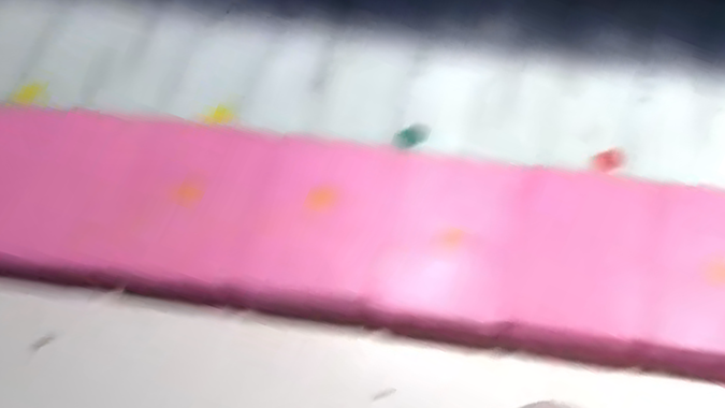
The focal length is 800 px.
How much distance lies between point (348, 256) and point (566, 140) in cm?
11.6

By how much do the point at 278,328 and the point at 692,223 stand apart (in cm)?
18.8

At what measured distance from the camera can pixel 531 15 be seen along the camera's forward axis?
1.387ft

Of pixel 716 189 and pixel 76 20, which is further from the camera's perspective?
pixel 76 20

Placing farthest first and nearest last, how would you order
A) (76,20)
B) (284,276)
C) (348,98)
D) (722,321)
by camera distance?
(76,20)
(348,98)
(284,276)
(722,321)

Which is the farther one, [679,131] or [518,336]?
[679,131]

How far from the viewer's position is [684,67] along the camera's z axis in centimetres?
38.7

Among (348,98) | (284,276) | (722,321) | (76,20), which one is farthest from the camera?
(76,20)

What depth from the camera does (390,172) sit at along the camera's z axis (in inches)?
14.57

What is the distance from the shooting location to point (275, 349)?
1.182 feet

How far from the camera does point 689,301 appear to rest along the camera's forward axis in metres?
0.32

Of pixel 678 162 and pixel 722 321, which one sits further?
pixel 678 162

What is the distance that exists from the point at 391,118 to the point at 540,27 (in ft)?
0.32

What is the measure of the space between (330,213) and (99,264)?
0.330ft

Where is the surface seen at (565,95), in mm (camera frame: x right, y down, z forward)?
(101, -54, 386)

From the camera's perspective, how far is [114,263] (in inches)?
14.71

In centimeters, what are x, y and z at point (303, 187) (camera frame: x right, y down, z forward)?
(-2.4, -0.7, 37.0)

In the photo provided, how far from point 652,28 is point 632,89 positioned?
0.151 feet

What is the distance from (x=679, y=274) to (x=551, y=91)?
11.4 centimetres

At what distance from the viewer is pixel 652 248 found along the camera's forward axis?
0.33 m

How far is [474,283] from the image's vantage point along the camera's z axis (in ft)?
1.13

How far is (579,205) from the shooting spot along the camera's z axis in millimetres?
347

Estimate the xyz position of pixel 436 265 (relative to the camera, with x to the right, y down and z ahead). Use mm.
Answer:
(34, 27, 354)
